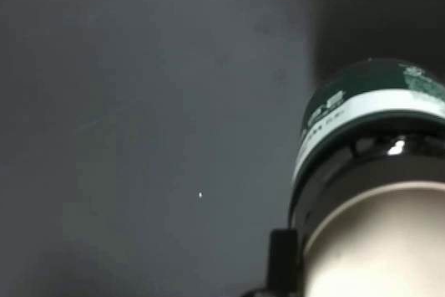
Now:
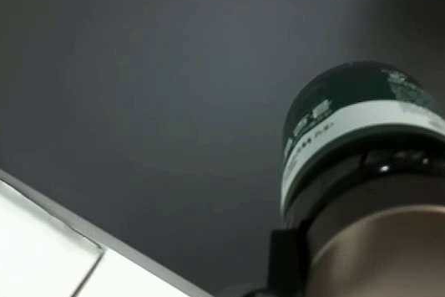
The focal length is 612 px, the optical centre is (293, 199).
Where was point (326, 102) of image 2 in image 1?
moved
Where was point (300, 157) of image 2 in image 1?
moved
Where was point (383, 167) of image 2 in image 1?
moved
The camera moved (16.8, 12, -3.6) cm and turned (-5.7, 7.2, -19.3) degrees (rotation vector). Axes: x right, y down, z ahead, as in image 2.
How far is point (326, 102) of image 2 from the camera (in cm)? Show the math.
Same point in image 1: it moved, so can't triangulate
Depth by eye ≈ 20.9 cm
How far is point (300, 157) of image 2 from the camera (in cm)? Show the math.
Same point in image 1: it moved, so can't triangulate
Depth by eye ≈ 19.0 cm
